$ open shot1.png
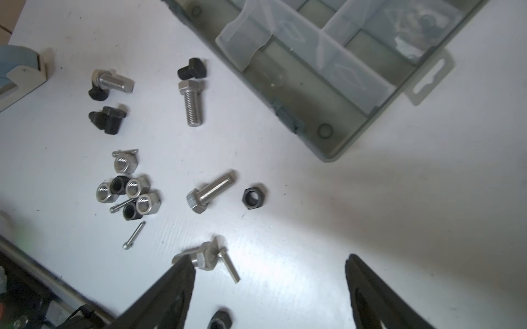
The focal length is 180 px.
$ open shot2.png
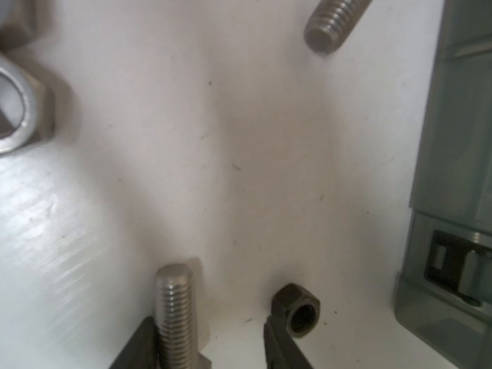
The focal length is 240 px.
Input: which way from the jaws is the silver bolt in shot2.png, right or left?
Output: right
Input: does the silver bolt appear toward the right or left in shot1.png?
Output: left
